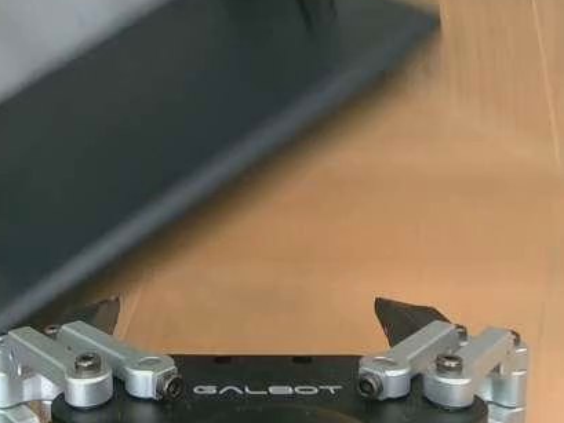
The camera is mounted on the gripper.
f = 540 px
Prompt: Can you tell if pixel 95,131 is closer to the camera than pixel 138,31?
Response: yes

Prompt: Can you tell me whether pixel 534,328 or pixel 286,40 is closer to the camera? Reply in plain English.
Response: Comparing how far pixel 534,328 and pixel 286,40 are from the camera, the nearer is pixel 534,328.

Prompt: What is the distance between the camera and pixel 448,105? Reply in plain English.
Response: From the look of it, pixel 448,105 is 60.4 cm from the camera.

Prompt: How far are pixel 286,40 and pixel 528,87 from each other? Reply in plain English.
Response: The actual distance between pixel 286,40 and pixel 528,87 is close to 26.2 cm.

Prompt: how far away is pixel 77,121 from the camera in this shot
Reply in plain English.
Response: The distance from the camera to pixel 77,121 is 59.1 cm.

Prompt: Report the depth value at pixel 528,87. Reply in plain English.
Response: The distance from the camera to pixel 528,87 comes out to 59.6 cm.

